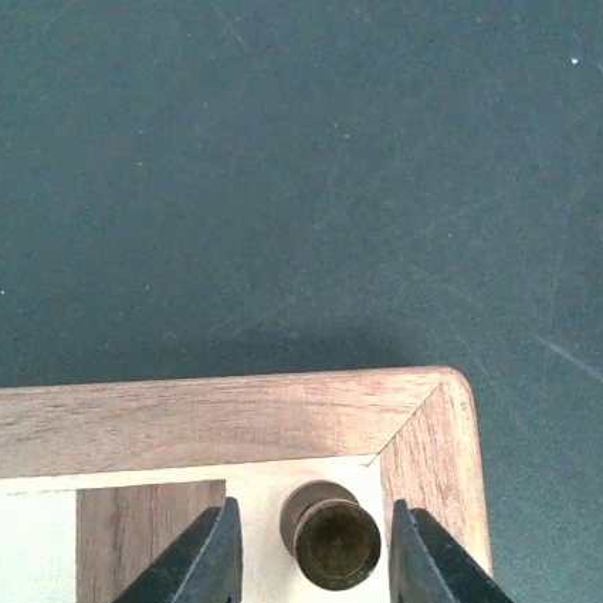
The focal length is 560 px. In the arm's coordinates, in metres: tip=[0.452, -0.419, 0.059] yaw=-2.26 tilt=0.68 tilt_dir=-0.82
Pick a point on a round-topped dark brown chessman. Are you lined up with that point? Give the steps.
Round-topped dark brown chessman: at (329, 532)
Going straight down, the gripper lands at: (317, 536)
Error right in the picture: about 0.000 m
Error up in the picture: about 0.001 m
Picture right, in the arm's axes = (cos(yaw), sin(yaw)) = (cos(-2.26), sin(-2.26)) = (-0.636, -0.772)
Picture up, in the arm's axes = (-sin(yaw), cos(yaw)) = (0.772, -0.636)
Move = error right * picture right + error up * picture up = 0.000 * (-0.636, -0.772) + 0.001 * (0.772, -0.636) = (0.001, -0.001) m
Target = tip + move = (0.452, -0.419) + (0.001, -0.001) = (0.453, -0.420) m
Length of the move = sqrt(0.001^2 + (-0.001)^2) = 0.001 m
Lined up (within 0.02 m)? 0.001 < 0.02, so yes
